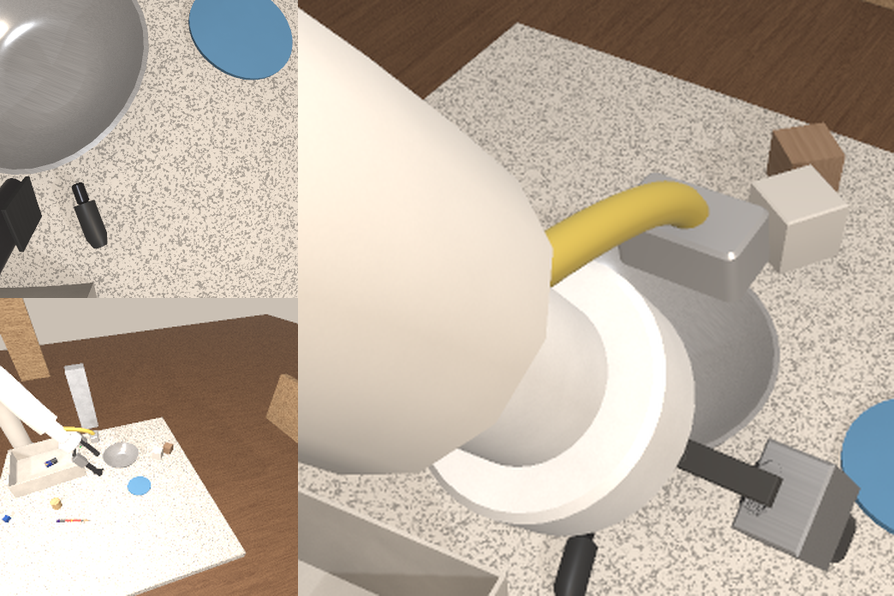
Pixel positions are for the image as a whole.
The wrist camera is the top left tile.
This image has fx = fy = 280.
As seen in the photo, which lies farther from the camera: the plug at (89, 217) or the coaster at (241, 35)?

coaster

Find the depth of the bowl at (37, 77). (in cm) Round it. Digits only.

19

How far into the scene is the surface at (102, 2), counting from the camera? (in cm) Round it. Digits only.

18

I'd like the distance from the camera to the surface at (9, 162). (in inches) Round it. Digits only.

6

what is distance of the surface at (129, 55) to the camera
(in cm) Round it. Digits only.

17

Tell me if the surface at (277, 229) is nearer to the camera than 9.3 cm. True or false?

false

